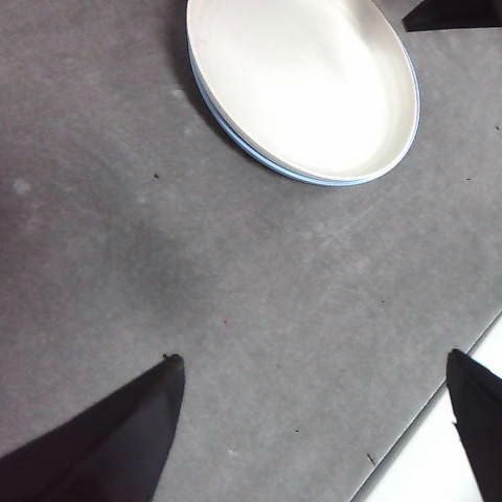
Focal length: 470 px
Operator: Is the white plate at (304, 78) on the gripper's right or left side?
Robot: Left.
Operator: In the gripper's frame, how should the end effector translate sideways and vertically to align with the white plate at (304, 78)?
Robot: 0.01 meters to the left, then 0.07 meters up.
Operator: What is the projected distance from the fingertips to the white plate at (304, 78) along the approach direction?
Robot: 0.32 meters.
